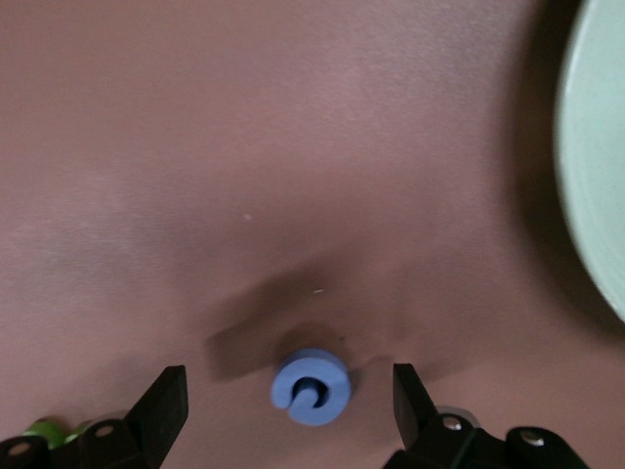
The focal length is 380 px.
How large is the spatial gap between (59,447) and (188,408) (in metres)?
0.07

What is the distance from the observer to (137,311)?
15.7 centimetres

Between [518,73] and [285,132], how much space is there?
0.277 feet

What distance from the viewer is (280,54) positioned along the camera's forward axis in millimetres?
134

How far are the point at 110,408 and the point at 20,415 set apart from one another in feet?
0.14

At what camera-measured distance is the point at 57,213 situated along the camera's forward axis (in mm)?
149

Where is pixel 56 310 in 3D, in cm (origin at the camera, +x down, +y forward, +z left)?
(3.1, 15.8, 10.9)

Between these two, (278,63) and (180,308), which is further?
(180,308)

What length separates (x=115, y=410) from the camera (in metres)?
0.17

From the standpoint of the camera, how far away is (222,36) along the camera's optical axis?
13.3 centimetres

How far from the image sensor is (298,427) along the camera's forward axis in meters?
0.17

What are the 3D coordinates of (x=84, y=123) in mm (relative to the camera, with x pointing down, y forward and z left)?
(-42, 141, 87)

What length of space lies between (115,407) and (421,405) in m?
0.13

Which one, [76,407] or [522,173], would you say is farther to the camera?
[76,407]

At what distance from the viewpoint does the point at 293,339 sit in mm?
157

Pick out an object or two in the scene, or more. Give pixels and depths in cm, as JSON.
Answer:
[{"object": "round blue letter", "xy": [309, 386], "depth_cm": 15.5}]

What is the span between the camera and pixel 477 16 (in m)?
0.13
